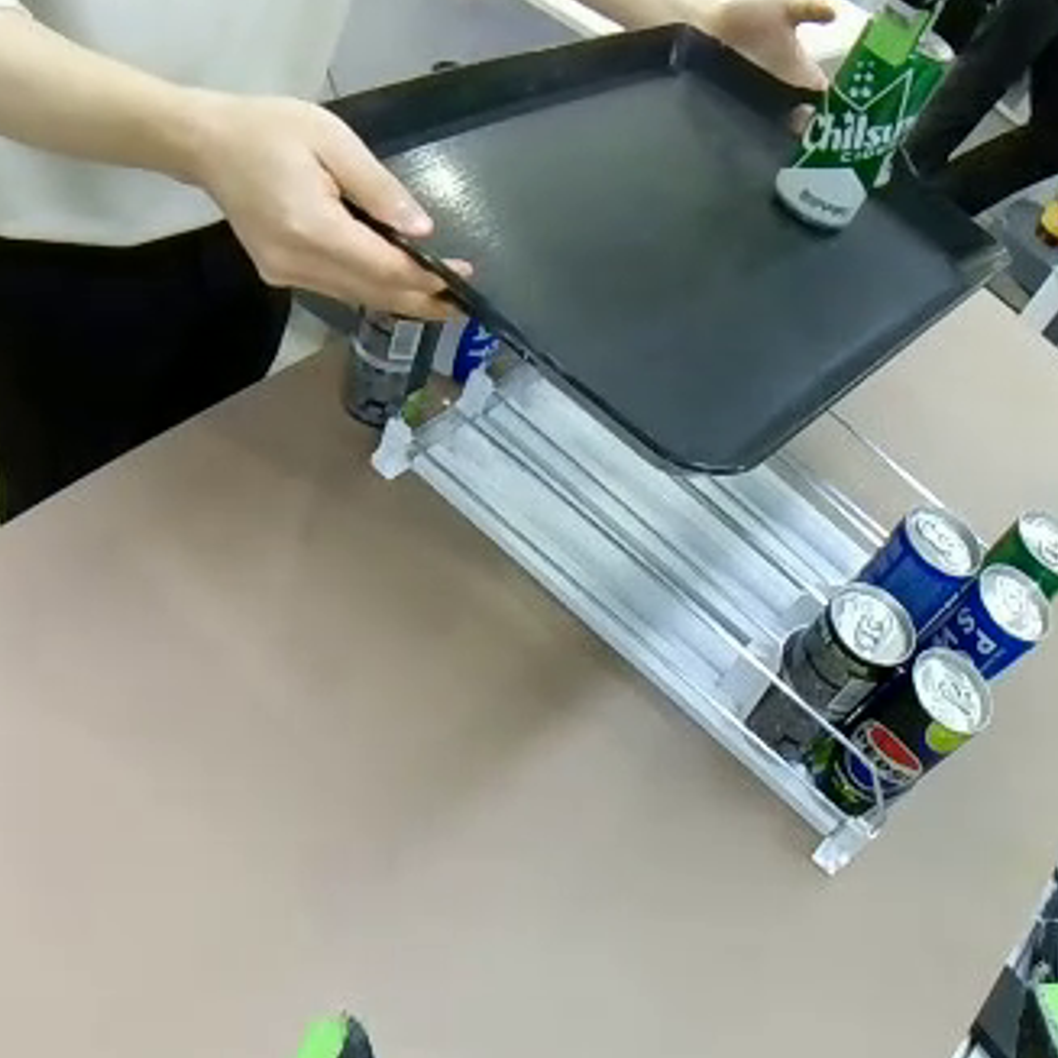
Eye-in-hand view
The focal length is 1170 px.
Quick one: in the image, is the tray seen at (596, 169) right of the green can seen at (878, 95) or left of it?
Answer: left
Does the width of the dark can seen at (855, 645) fall short of 4 inches?
Answer: Yes
With the wrist camera held in place, toward which side should the rack seen at (690, 571) be moved to centre it horizontally in the image?
Answer: left
Given the rack seen at (690, 571), is the dark can seen at (855, 645) left or right of it in the image?
Answer: right
To bring the green can seen at (878, 95) over to the dark can seen at (855, 645), does the robot need to move it down or up in the image?
Answer: down
In screen terms, is the tray seen at (596, 169) up or down from the rack seen at (690, 571)?
Answer: up
